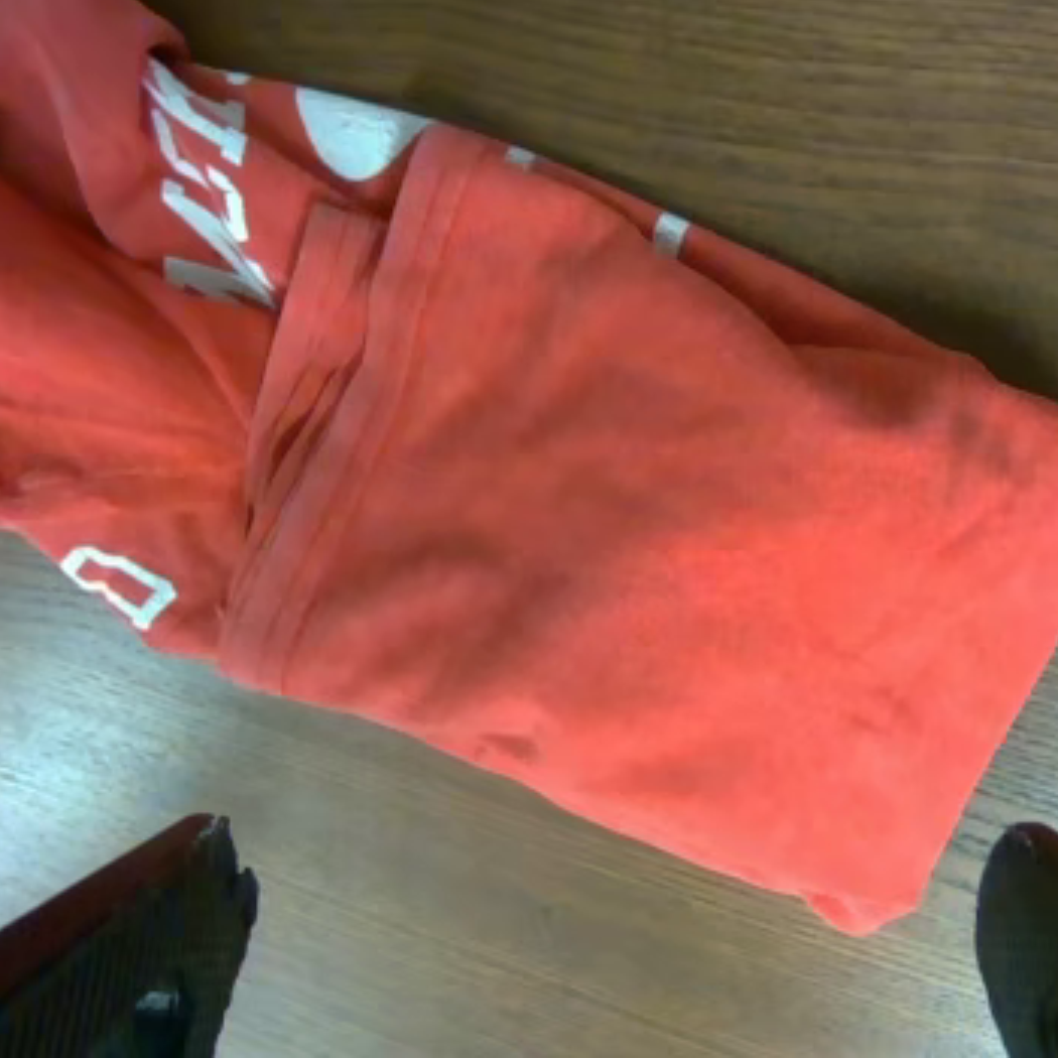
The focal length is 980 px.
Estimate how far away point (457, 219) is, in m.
0.241
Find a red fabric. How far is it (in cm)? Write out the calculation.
Pixel: (548, 494)
Edge pixels: (227, 668), (441, 125)
Apparent span = sqrt((441 - 227)**2 + (668 - 125)**2) = 584 px
True span ~ 15.0 cm
Distance from the camera = focal length * true span / apparent span = 980 * 15.0 / 584 = 25.2 cm
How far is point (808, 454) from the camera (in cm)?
21.8
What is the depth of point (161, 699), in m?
0.329
